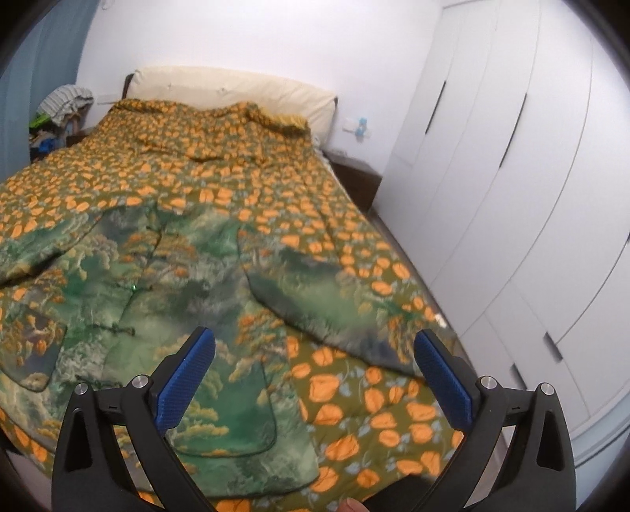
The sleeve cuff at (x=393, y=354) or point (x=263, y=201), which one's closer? sleeve cuff at (x=393, y=354)
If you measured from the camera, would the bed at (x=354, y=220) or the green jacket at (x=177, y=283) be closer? green jacket
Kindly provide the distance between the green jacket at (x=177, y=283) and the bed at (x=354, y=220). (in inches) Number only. 23.6
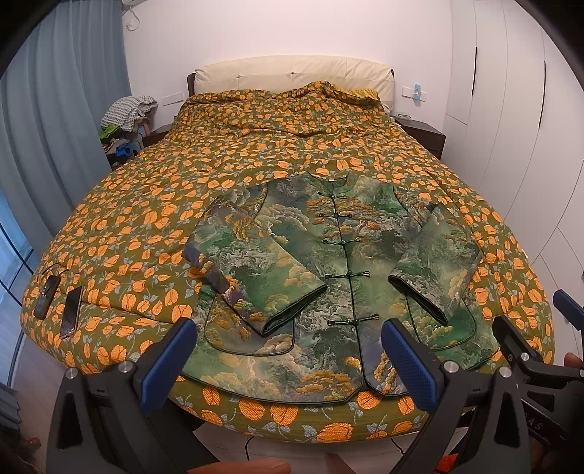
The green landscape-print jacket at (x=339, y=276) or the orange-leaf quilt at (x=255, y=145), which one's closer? green landscape-print jacket
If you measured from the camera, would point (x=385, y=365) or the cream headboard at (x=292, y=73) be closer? point (x=385, y=365)
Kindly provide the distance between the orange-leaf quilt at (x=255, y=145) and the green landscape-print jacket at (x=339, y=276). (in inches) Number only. 32.1
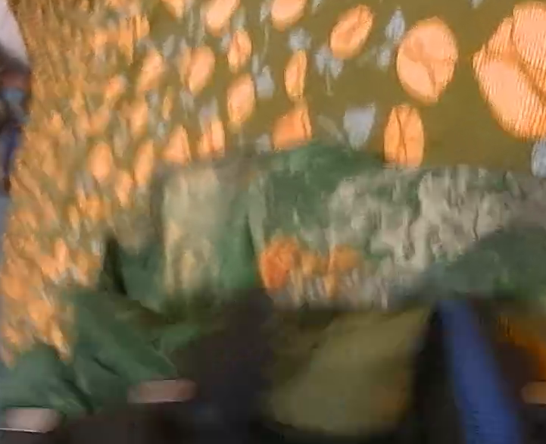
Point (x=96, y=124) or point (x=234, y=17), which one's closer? point (x=234, y=17)
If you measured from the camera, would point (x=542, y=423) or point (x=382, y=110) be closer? point (x=542, y=423)
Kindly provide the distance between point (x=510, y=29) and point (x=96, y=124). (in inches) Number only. 21.6
